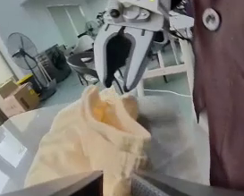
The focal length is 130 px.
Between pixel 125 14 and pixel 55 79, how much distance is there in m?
3.234

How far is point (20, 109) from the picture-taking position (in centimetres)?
211.4

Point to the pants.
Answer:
(88, 139)

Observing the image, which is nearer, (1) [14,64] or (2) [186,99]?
(2) [186,99]

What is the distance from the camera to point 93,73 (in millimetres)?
1257

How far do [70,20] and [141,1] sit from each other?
241.64 inches

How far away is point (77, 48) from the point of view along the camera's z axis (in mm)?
2321

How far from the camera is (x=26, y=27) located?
9.418ft

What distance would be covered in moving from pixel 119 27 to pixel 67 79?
3.043 metres

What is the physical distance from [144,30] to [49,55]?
3170 millimetres

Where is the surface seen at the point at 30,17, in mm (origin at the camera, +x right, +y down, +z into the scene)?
(-2507, -2296, 3029)

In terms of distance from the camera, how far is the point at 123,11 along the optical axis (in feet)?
0.630

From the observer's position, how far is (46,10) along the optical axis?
11.943 feet

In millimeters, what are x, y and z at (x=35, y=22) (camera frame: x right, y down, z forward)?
(-2443, -2191, 3188)

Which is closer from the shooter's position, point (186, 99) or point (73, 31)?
point (186, 99)

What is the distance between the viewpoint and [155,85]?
154.3cm

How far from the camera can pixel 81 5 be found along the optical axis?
5.695 meters
